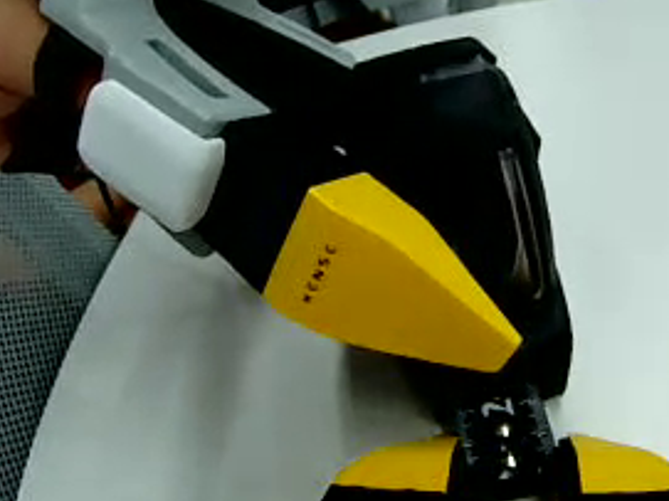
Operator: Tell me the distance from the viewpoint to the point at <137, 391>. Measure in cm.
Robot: 20.9
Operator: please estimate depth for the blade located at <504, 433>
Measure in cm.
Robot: 11.6
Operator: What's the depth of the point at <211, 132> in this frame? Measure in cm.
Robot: 9.7
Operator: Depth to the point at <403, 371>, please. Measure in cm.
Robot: 17.3
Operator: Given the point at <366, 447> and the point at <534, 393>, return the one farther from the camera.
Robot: point at <366, 447>
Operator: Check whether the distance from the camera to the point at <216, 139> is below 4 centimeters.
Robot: nope
